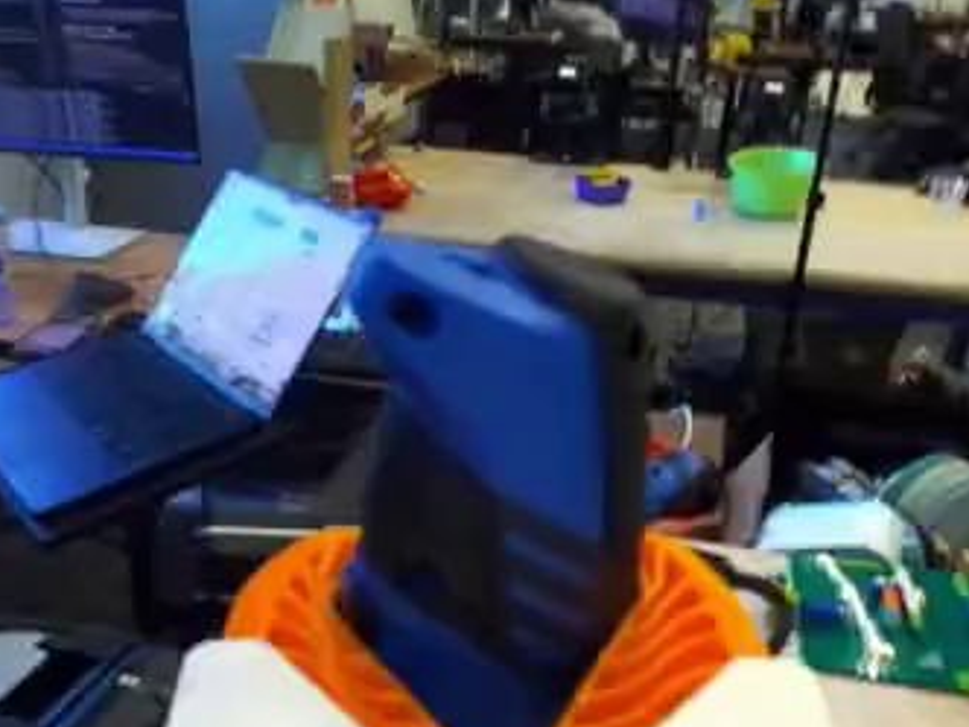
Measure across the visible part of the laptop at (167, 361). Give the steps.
Actual size ~ 43.1 cm
Opposite edges: (2, 489), (352, 220)
Apparent size = sqrt((352 - 2)**2 + (489 - 220)**2) = 441 px
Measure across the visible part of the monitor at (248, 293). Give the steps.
Actual size ~ 21.8 cm
Opposite edges: (203, 374), (303, 199)
Apparent size = sqrt((303 - 203)**2 + (374 - 199)**2) = 202 px
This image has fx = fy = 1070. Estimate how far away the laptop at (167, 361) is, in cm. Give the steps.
Depth = focal length * actual size / apparent size = 1070 * 43.1 / 441 = 104.6 cm
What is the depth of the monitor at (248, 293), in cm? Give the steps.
Depth = focal length * actual size / apparent size = 1070 * 21.8 / 202 = 115.5 cm
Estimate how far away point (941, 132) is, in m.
6.042
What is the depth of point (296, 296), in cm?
111.2
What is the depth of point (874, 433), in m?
2.507
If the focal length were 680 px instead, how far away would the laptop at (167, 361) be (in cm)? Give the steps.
Depth = focal length * actual size / apparent size = 680 * 43.1 / 441 = 66.5 cm
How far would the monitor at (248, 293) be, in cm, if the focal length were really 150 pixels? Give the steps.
Depth = focal length * actual size / apparent size = 150 * 21.8 / 202 = 16.2 cm
